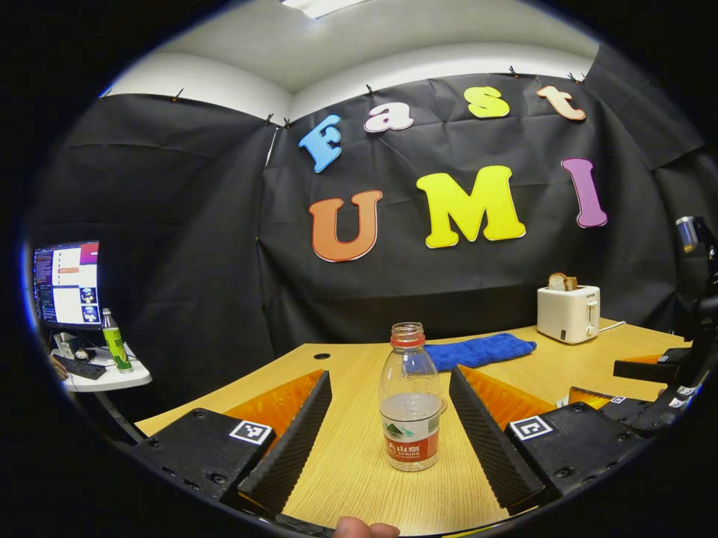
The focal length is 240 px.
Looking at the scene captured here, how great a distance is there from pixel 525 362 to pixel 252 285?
37.68 inches

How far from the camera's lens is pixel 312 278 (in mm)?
879

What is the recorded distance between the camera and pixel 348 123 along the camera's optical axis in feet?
3.106

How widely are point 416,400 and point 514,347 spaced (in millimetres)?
420

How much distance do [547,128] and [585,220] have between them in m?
0.457

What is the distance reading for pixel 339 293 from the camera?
0.836 m

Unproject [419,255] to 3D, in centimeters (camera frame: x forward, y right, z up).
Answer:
(75.7, 19.5, 5.2)

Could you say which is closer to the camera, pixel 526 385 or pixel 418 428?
pixel 418 428

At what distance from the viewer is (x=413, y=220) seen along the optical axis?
30.48 inches

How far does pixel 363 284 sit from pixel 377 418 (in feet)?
1.770

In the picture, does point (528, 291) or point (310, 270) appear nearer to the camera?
point (528, 291)

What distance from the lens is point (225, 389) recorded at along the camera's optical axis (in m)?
0.409

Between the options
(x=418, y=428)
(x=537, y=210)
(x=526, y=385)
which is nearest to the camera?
(x=418, y=428)

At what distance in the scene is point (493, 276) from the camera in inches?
26.06

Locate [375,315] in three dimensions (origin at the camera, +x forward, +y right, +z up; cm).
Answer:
(79.1, 5.5, -17.9)

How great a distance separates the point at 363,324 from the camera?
0.808 metres

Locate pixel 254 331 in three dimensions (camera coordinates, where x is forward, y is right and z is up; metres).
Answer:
(0.863, -0.424, -0.275)

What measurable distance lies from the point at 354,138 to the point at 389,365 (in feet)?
3.437

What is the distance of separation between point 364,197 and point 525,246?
1.957ft

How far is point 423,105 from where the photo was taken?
2.632 ft

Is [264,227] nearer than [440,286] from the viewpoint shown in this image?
No

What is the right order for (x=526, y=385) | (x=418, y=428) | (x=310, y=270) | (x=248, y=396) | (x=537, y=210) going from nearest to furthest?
(x=418, y=428)
(x=526, y=385)
(x=248, y=396)
(x=537, y=210)
(x=310, y=270)

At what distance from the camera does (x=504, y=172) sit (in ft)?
2.152
